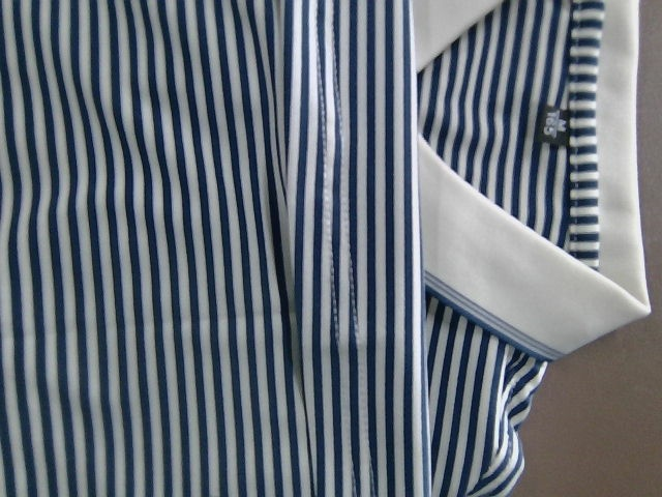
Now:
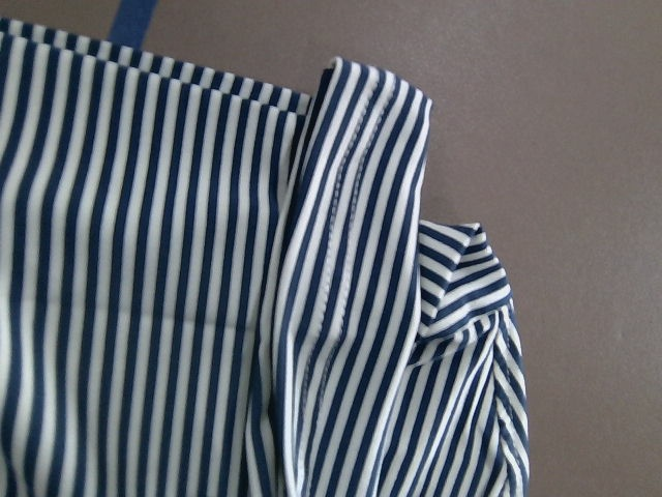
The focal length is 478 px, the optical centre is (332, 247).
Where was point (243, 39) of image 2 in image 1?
out of view
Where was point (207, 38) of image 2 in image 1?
out of view
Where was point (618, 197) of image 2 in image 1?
out of view
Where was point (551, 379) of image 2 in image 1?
out of view
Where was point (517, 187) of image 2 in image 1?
out of view
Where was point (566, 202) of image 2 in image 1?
out of view
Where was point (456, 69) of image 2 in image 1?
out of view
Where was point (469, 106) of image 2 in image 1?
out of view
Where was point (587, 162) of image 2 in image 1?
out of view
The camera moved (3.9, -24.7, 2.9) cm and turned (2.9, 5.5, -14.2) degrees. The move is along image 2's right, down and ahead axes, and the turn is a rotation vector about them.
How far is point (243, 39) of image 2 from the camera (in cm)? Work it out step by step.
Match in image 1: out of view, so can't triangulate
Depth by eye ≈ 15.6 cm
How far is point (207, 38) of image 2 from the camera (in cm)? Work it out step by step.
Match in image 1: out of view, so can't triangulate
Depth by eye ≈ 15.3 cm
